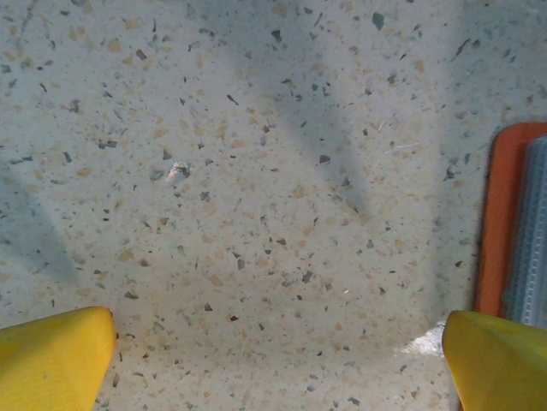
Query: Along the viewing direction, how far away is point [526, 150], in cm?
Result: 9.6 cm.
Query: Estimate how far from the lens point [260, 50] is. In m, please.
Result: 0.090 m.
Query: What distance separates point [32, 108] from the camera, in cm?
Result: 9.0 cm.
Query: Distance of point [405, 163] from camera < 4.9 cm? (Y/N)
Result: N.
